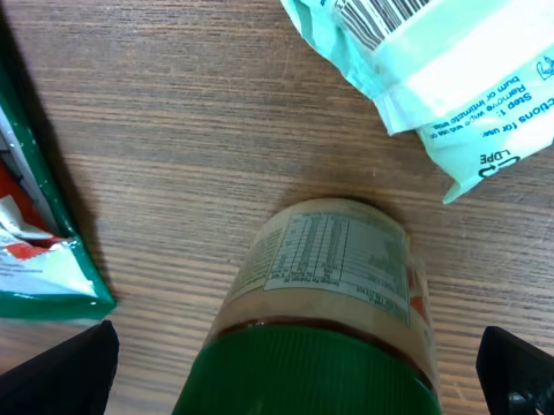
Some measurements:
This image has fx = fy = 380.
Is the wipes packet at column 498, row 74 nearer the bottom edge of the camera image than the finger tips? No.
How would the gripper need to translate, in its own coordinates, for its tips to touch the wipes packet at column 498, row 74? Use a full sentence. Seen from the gripper's frame, the fingertips reach the wipes packet at column 498, row 74 by moving 0.041 m right, 0.064 m up and 0.009 m forward.
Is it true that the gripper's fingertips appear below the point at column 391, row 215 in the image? Yes.
